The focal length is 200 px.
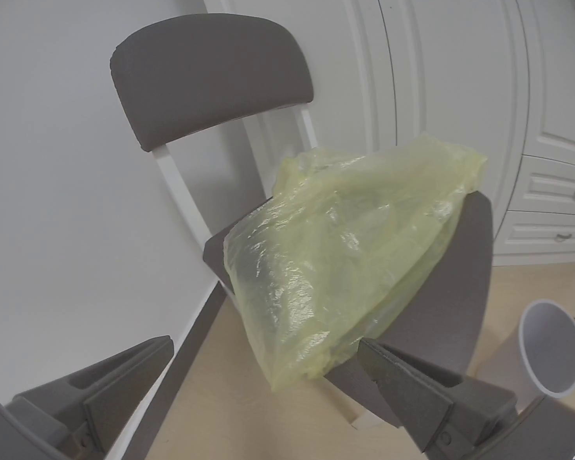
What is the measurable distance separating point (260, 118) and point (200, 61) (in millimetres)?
283

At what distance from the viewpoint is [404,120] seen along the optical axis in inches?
17.04

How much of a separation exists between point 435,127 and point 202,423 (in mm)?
998

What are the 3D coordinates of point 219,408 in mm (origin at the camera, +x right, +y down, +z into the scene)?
(-183, 509, 431)

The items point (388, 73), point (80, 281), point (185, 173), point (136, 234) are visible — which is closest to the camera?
point (80, 281)

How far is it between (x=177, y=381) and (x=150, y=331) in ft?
0.68

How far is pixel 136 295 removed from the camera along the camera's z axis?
427 millimetres

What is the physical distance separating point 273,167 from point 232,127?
15.00 inches

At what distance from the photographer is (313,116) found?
1.578 feet

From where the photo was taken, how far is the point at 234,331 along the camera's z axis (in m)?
0.65

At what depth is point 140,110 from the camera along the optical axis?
209 millimetres

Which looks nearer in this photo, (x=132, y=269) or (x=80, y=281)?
(x=80, y=281)

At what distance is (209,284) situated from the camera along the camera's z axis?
0.70 m

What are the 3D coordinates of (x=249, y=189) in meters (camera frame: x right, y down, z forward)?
(-0.176, -0.190, 0.923)

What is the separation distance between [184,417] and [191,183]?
29.14 inches

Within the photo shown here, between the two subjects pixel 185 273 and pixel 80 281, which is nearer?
pixel 80 281

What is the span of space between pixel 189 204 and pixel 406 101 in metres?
0.53

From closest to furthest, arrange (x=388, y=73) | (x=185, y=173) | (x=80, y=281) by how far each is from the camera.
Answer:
1. (x=80, y=281)
2. (x=388, y=73)
3. (x=185, y=173)

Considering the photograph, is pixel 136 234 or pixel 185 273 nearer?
pixel 136 234

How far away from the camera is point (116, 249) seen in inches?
15.15

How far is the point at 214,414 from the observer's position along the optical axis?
1.369 ft

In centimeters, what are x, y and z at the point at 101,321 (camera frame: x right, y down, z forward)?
(-43.2, 21.3, 33.0)

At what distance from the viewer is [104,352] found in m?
0.32
